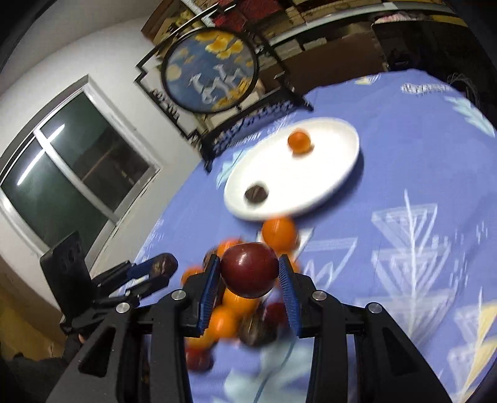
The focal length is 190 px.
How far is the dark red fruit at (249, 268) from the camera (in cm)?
12.2
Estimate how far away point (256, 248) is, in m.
0.119
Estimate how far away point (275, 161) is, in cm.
38.8
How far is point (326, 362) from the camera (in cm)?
4.0
